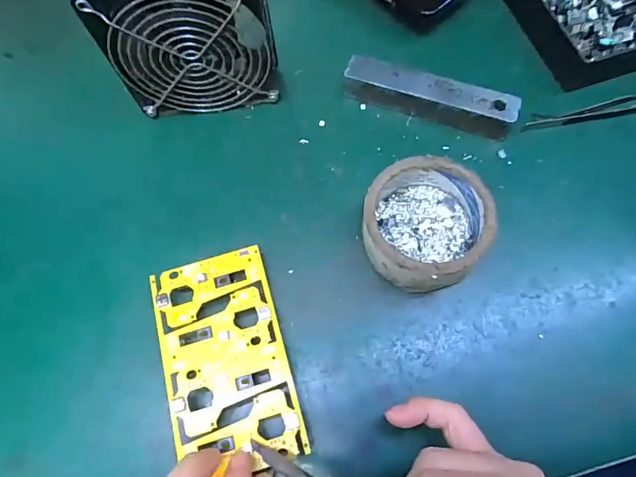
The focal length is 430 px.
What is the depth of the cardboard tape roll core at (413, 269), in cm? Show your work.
Edge pixels: (362, 223), (498, 223)
Actual size ≈ 9.6 cm
Size in the image = 498 - 362 = 136 px
Depth = focal length × actual size / size in the image = 430 × 9.6 / 136 = 30.4 cm
